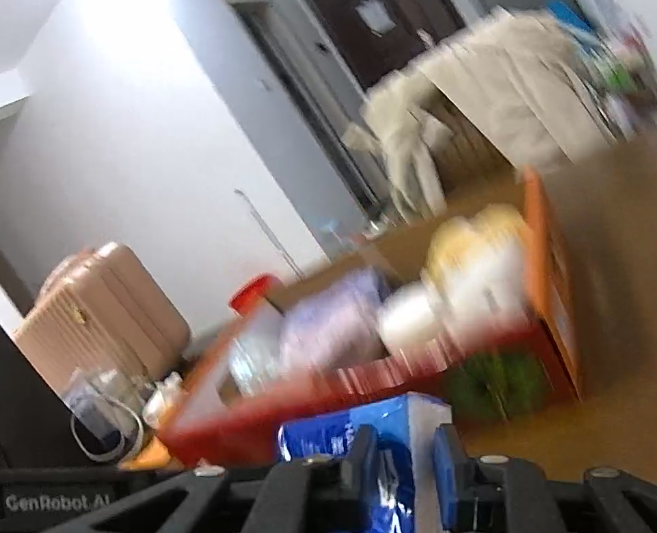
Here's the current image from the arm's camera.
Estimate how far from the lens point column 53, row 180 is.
roughly 344.0 centimeters
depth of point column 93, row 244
roughly 361.5 centimeters
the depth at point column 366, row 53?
roughly 454.4 centimeters
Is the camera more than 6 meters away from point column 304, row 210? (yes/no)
no
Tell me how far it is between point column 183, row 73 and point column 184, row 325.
roughly 239.3 centimeters
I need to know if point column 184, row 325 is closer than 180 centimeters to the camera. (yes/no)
yes
